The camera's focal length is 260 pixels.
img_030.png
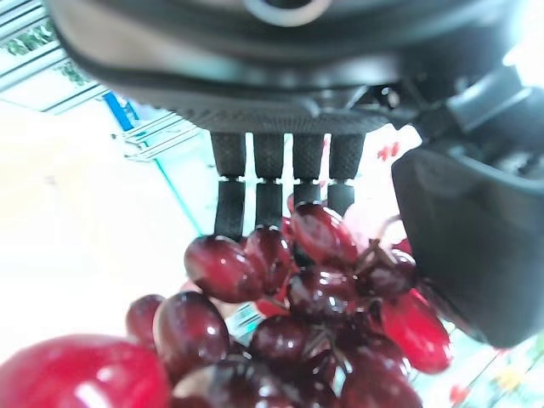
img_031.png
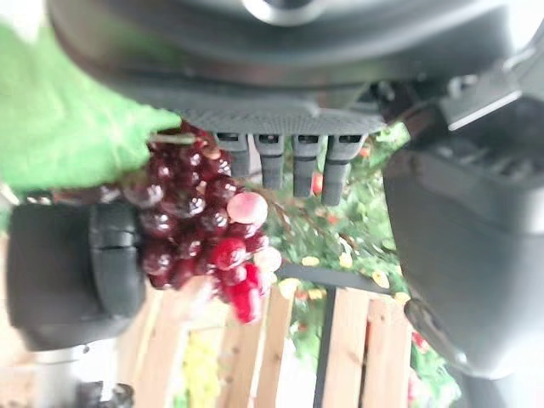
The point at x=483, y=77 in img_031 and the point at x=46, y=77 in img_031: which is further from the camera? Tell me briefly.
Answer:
The point at x=46, y=77 in img_031, by depth.
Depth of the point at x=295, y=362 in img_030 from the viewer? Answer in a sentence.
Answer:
The point at x=295, y=362 in img_030 sits about 0.070 meters away.
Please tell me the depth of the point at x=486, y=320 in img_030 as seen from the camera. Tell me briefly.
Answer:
Looks like 0.066 meters.
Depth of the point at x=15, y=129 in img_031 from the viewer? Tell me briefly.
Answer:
Maybe 0.165 meters.
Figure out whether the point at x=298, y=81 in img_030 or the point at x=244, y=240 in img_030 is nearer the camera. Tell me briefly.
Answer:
Closer: the point at x=298, y=81 in img_030
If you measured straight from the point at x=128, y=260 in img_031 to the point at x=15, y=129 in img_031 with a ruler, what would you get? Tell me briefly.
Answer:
Looks like 0.110 meters.
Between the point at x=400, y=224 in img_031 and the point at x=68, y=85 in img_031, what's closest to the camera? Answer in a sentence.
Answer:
The point at x=400, y=224 in img_031 is closer.
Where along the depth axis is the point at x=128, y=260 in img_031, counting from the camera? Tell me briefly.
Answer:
Roughly 0.185 meters from the viewpoint.
